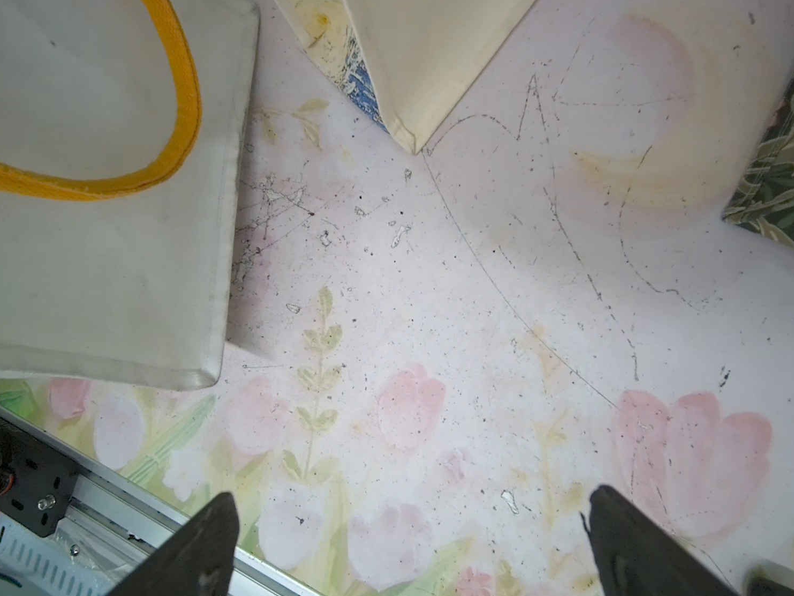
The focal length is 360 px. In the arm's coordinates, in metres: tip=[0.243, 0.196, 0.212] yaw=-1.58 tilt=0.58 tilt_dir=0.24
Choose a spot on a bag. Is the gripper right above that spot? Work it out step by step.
Bag: at (387, 65)
Going straight down, the gripper lands at: (450, 397)
Gap right in the image ≈ -0.036 m
Gap up in the image ≈ 0.208 m
Image right, in the arm's axes = (cos(yaw), sin(yaw)) = (cos(-1.58), sin(-1.58)) = (-0.009, -1.000)
Image up, in the arm's axes = (-sin(yaw), cos(yaw)) = (1.000, -0.009)
Move = gap right · image right + gap up · image up = -0.036 · (-0.009, -1.000) + 0.208 · (1.000, -0.009) = (0.208, 0.034) m
Goal = tip + move = (0.243, 0.196) + (0.208, 0.034) = (0.451, 0.230) m
Distance to move = √(0.208² + 0.034²) = 0.211 m
Lined up (within 0.02 m)? 0.211 ≥ 0.02, so no
